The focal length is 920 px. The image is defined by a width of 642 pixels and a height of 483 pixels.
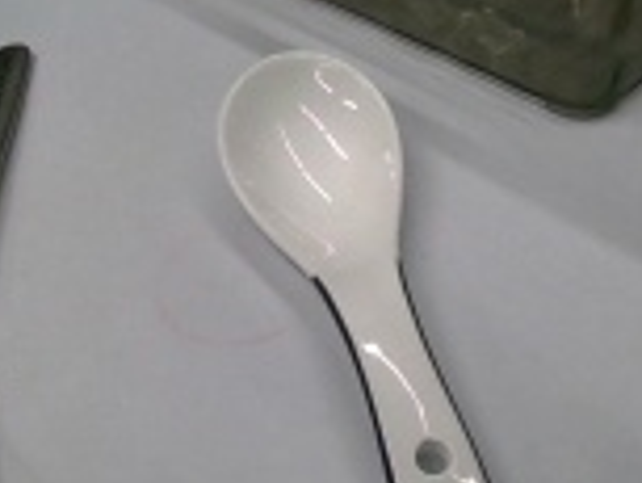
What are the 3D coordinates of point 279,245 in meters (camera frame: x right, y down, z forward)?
(-0.009, 0.001, 0.204)

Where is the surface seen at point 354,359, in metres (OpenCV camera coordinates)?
(0.007, 0.024, 0.184)

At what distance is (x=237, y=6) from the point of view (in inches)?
11.74

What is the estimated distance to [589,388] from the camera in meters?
0.179

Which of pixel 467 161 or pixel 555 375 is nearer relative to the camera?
pixel 555 375

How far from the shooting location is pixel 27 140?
255 millimetres

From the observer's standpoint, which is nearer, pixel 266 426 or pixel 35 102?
pixel 266 426

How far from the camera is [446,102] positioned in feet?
0.823

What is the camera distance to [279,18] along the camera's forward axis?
0.290 m

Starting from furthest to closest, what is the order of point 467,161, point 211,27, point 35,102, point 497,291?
1. point 211,27
2. point 35,102
3. point 467,161
4. point 497,291

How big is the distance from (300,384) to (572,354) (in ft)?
0.181

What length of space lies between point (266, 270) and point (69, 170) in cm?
7.0

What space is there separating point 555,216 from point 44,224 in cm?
12.5

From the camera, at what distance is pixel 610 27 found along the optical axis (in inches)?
8.88

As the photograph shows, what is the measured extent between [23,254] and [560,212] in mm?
129

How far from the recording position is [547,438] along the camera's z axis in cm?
17.1

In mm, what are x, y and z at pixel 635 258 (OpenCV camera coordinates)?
(68, 4, 203)

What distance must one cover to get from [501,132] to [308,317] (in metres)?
0.078

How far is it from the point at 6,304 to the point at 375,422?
9.3cm

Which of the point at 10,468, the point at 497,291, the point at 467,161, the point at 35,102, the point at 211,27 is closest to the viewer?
the point at 10,468

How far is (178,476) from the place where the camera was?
6.72 inches

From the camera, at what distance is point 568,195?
0.220 meters
